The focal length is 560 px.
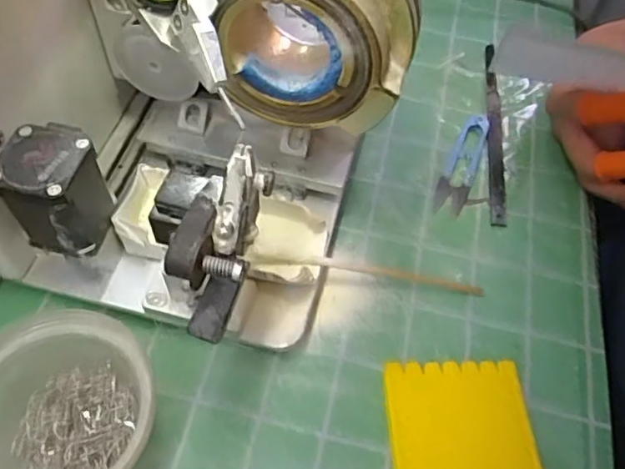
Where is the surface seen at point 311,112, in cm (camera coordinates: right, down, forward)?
(0.0, -6.7, 30.4)

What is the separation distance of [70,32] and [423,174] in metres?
0.262

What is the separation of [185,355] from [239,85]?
164mm

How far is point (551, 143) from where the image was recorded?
0.455 metres

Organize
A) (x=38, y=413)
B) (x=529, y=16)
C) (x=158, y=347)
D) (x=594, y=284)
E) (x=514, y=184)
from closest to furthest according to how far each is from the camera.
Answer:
(x=38, y=413) < (x=158, y=347) < (x=594, y=284) < (x=514, y=184) < (x=529, y=16)

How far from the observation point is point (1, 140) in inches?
11.43

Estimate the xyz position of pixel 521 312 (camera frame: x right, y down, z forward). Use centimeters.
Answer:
(13.8, 5.2, 37.0)

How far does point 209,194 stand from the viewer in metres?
0.250

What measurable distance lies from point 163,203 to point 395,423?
17.9 centimetres

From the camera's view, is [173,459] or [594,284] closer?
[173,459]

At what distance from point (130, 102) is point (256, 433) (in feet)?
0.848

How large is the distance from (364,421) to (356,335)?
0.053m

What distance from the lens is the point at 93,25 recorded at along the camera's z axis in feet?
1.151

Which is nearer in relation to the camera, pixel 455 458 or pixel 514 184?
pixel 455 458

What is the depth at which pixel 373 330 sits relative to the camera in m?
0.358

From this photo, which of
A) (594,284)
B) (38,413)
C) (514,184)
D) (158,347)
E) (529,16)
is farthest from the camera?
(529,16)

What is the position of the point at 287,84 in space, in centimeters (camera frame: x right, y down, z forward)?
(-1.3, -8.0, 29.9)

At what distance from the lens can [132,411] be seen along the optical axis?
31.0cm

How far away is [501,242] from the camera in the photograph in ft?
1.313

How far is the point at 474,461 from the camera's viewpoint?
30.8 centimetres

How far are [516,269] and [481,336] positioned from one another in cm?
5.8

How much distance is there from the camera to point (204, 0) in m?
0.252
